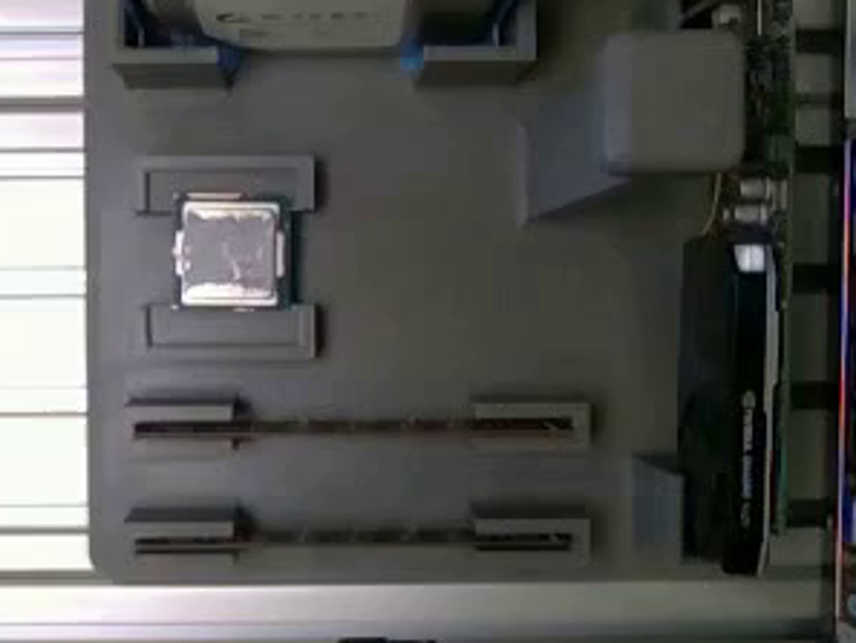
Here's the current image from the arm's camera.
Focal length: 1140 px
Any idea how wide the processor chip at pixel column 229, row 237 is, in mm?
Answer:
Just about 35 mm.
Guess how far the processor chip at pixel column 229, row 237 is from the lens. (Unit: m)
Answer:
About 0.36 m from the camera.
